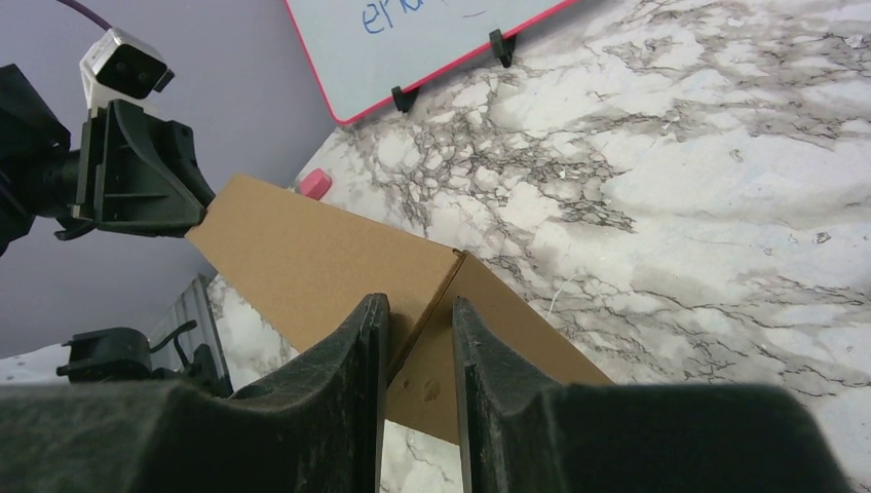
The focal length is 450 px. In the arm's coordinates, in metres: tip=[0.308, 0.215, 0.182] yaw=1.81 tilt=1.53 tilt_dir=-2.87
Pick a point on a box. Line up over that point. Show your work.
Box: at (303, 256)
Where the gripper would land: (422, 305)
Error right in the image: about -0.068 m
Error up in the image: about 0.047 m
Image right, in the arm's axes = (cos(yaw), sin(yaw)) = (cos(1.81), sin(1.81)) = (-0.237, 0.972)
Image up, in the arm's axes = (-sin(yaw), cos(yaw)) = (-0.972, -0.237)
Move = error right * image right + error up * image up = -0.068 * (-0.237, 0.972) + 0.047 * (-0.972, -0.237) = (-0.030, -0.077) m
Target = tip + move = (0.308, 0.215) + (-0.030, -0.077) = (0.278, 0.138) m
Length of the move = sqrt((-0.030)^2 + (-0.077)^2) = 0.083 m
Lined up to begin with (within 0.02 m)? 0.083 >= 0.02, so no
